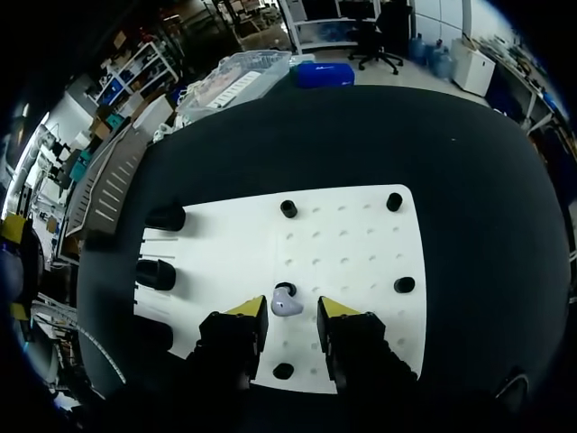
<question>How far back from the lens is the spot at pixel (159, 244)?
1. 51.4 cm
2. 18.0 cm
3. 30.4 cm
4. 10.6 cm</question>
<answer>2. 18.0 cm</answer>
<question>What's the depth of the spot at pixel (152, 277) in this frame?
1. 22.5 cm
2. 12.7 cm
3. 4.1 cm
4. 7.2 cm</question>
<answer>2. 12.7 cm</answer>
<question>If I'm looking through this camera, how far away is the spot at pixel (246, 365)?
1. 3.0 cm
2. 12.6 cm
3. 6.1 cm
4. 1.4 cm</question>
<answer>3. 6.1 cm</answer>
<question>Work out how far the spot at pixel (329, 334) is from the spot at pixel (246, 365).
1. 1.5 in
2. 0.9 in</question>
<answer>1. 1.5 in</answer>
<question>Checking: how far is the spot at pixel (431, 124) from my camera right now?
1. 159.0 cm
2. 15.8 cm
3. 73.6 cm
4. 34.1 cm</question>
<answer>2. 15.8 cm</answer>
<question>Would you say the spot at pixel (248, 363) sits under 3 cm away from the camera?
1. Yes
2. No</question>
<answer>2. No</answer>
